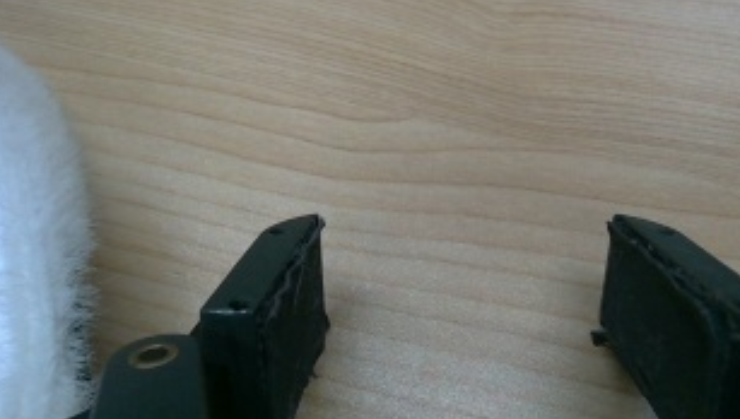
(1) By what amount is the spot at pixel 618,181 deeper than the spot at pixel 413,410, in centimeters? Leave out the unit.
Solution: 2.2
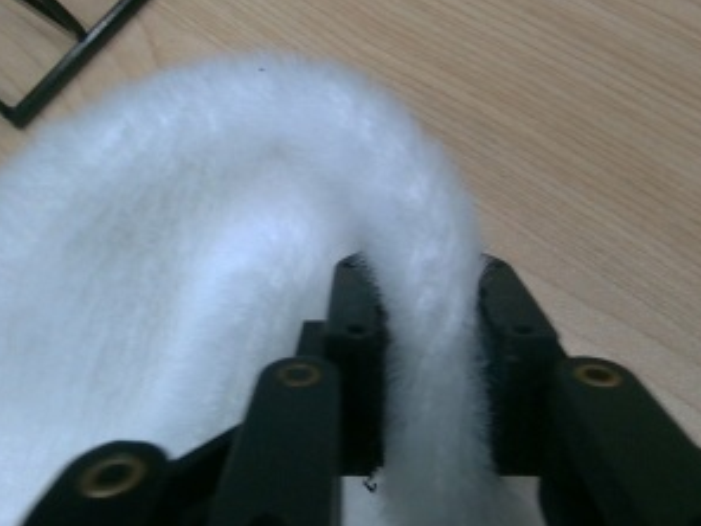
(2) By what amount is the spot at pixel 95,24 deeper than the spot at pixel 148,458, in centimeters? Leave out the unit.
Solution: 10.6
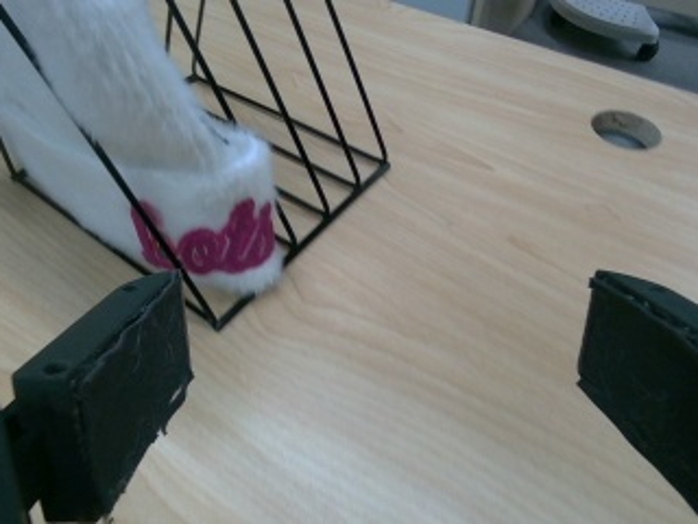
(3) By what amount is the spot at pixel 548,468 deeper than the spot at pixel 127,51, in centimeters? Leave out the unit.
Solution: 3.7
